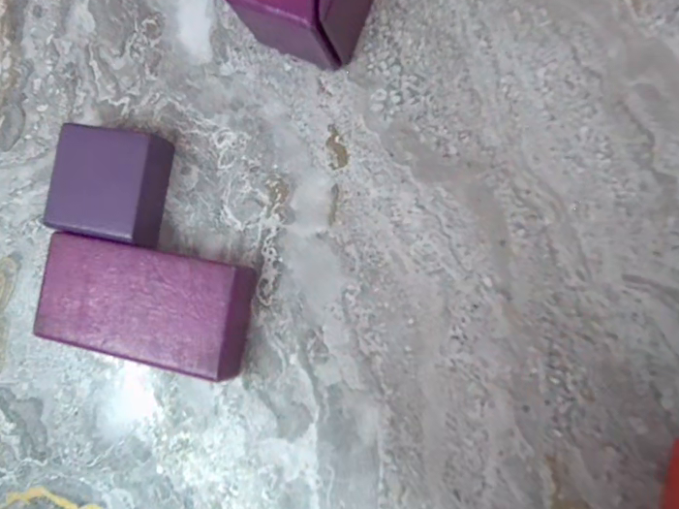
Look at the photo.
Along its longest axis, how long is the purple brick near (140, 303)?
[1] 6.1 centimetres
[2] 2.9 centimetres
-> 1
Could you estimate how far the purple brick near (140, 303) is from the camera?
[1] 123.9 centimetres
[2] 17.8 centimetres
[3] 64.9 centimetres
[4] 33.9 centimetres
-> 2
